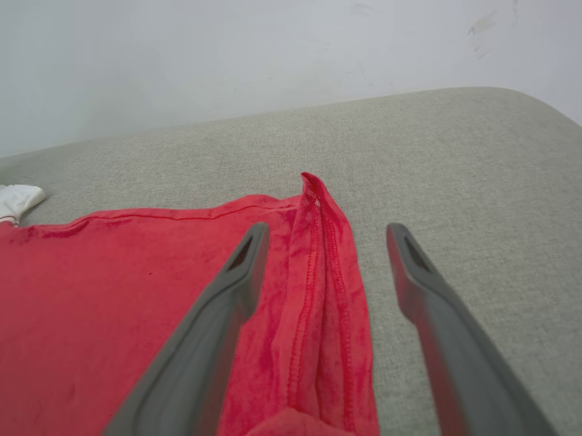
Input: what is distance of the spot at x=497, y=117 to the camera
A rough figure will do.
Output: 28 cm, roughly.
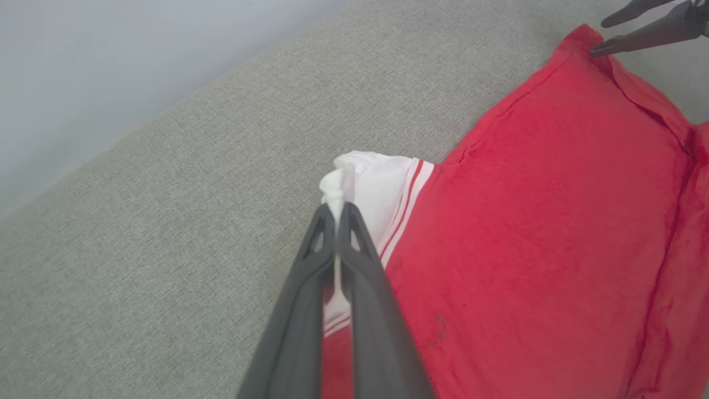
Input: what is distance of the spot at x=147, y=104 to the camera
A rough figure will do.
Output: 42 cm, roughly.
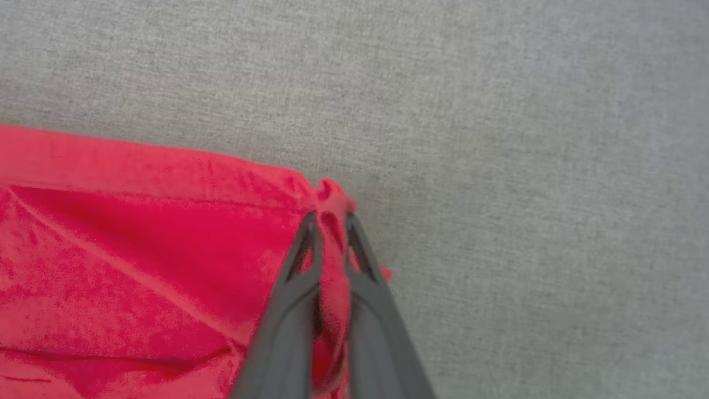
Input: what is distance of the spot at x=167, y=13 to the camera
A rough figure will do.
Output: 18 cm, roughly.
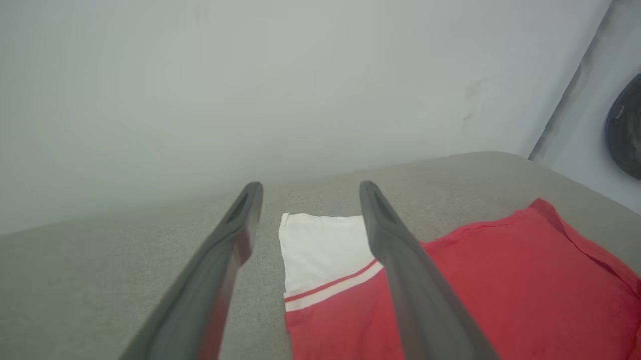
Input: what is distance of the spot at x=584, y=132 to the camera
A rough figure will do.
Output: 91 cm, roughly.
